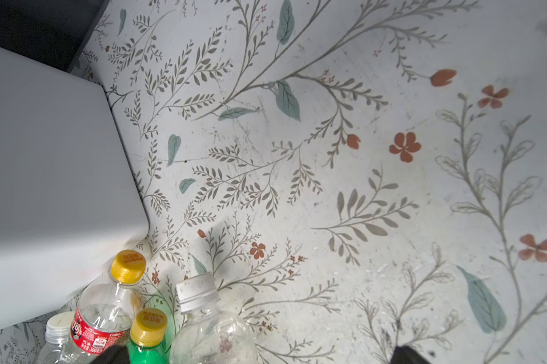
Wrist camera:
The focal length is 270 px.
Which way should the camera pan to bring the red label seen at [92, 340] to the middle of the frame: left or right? left
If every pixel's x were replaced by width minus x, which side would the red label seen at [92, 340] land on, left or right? right
